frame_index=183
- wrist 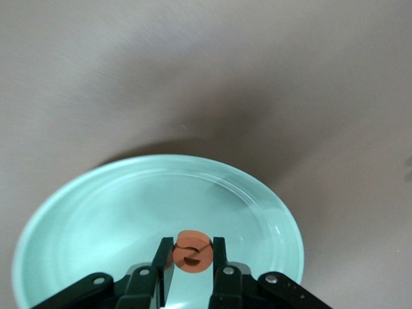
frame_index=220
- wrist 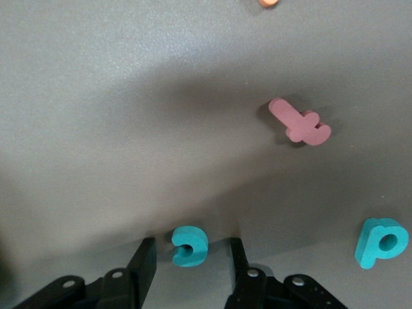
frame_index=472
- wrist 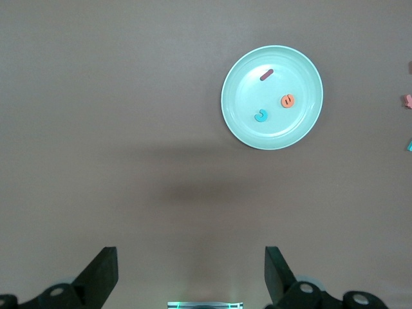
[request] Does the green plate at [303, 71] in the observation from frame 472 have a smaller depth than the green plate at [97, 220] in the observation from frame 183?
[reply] no
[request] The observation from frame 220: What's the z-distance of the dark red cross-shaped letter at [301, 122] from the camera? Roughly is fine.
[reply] 123mm
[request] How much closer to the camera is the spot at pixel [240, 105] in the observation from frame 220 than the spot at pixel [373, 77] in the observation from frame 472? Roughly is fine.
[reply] 367mm
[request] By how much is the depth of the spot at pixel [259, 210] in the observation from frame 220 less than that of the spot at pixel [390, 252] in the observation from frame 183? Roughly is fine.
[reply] 81mm
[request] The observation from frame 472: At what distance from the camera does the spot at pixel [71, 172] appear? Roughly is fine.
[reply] 539mm
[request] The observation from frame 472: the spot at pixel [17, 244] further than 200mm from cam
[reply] yes
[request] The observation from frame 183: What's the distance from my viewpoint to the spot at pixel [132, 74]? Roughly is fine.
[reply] 151mm
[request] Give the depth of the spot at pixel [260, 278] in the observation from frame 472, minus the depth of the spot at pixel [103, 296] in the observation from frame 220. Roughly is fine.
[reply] 519mm
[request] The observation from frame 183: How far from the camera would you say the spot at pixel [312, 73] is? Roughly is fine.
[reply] 165mm
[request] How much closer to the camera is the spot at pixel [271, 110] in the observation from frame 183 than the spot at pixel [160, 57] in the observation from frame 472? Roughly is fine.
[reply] 311mm
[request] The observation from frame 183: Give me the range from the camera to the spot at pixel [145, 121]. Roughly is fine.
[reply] 161mm
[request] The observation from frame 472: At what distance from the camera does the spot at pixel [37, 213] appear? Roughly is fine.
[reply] 564mm
